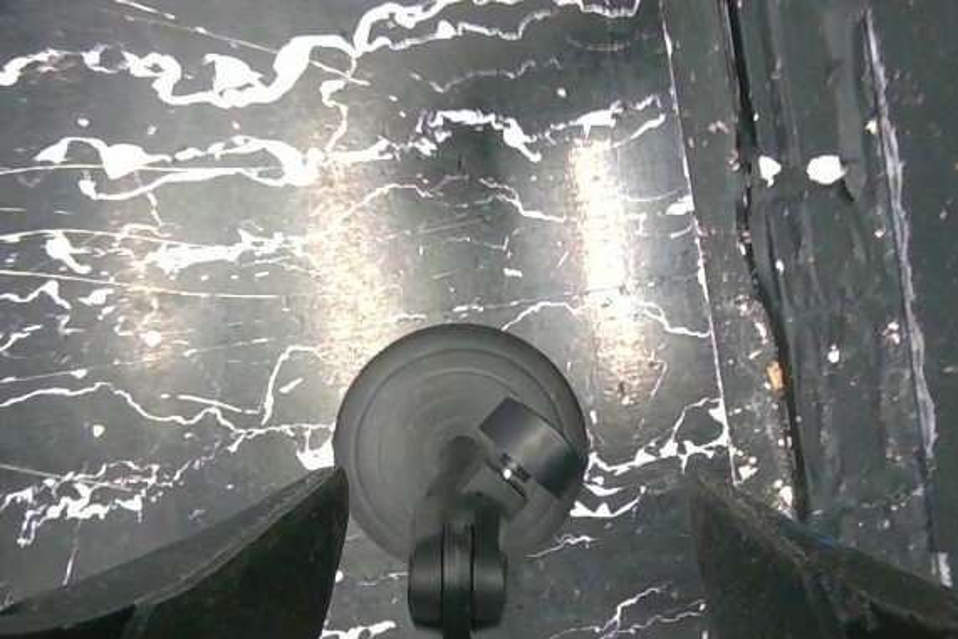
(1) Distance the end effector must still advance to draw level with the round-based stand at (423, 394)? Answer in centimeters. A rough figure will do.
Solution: 12
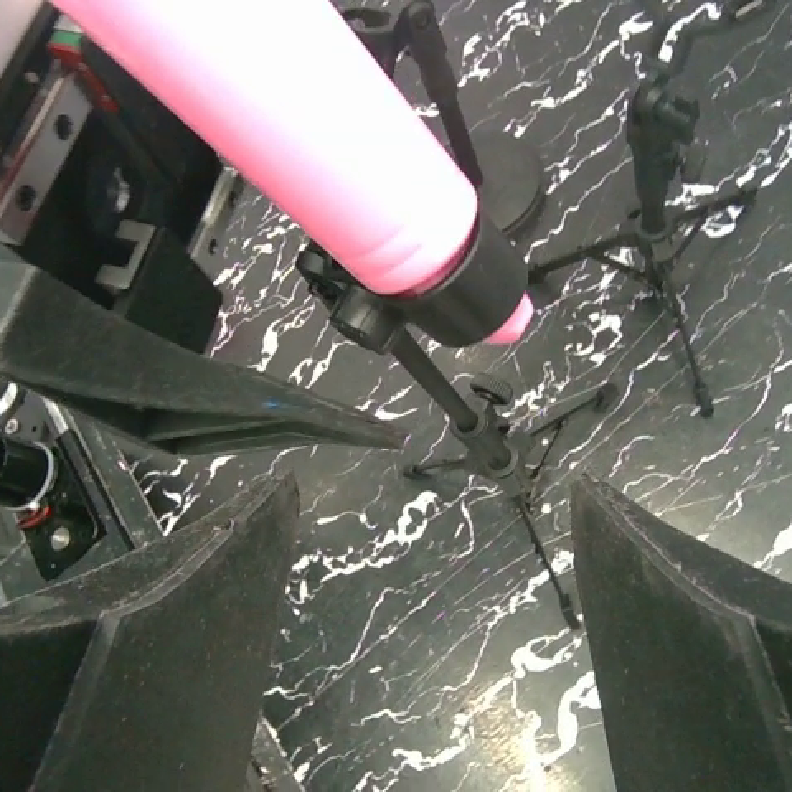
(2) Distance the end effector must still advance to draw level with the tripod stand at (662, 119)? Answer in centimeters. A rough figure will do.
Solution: 22
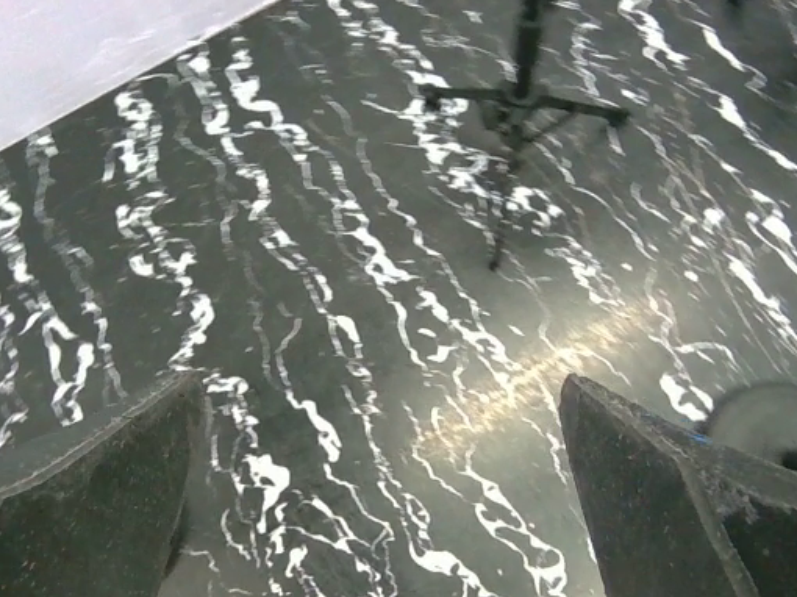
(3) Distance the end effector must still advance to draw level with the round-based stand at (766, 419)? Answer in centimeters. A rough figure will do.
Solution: 14
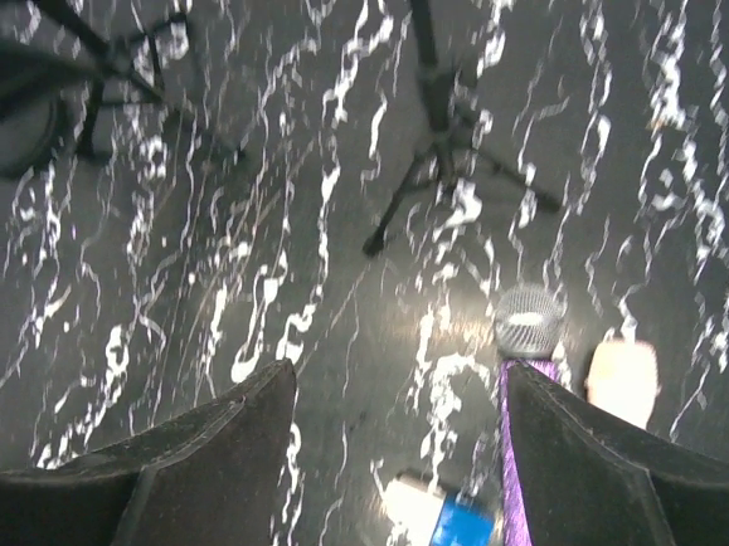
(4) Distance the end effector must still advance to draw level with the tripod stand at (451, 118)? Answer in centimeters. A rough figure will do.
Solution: 22
